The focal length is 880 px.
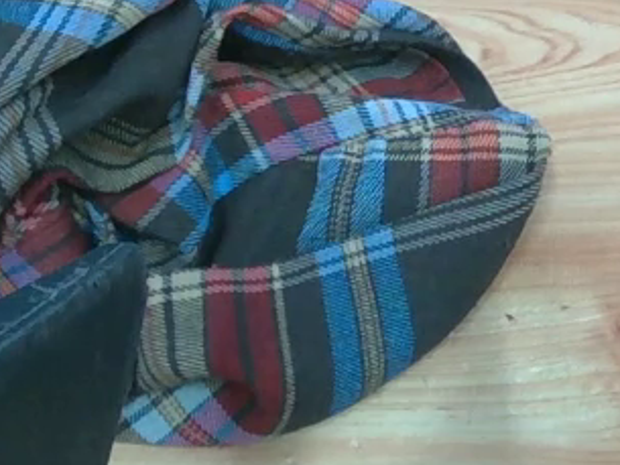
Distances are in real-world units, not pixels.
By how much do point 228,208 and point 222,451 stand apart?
0.059 meters

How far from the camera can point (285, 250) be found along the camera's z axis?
21.9cm

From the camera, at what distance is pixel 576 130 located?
0.241 metres

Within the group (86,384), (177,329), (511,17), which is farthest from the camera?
(511,17)

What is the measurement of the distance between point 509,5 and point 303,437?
14.3 cm

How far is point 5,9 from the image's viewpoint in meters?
0.195

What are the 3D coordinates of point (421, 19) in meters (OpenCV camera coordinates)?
(0.031, -0.058, 0.235)

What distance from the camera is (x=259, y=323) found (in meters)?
0.212

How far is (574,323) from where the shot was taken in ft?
0.713

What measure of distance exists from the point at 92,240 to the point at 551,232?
116 mm

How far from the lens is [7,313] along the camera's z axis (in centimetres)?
11.7

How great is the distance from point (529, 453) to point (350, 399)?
0.044 meters

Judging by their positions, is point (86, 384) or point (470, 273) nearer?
point (86, 384)

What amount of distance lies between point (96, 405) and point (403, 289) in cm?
9.4

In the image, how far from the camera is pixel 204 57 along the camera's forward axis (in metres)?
0.212

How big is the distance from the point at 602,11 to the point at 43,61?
0.164 metres

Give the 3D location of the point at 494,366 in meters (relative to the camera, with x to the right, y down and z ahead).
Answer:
(0.046, 0.033, 0.216)

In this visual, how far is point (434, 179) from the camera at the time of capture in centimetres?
21.2

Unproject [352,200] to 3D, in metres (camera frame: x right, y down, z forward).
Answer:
(0.011, -0.008, 0.216)

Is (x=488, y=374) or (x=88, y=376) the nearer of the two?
(x=88, y=376)

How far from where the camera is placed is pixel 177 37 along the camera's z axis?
209 mm

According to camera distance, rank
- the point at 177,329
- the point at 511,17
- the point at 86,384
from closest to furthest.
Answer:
the point at 86,384, the point at 177,329, the point at 511,17

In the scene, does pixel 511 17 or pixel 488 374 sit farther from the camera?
pixel 511 17
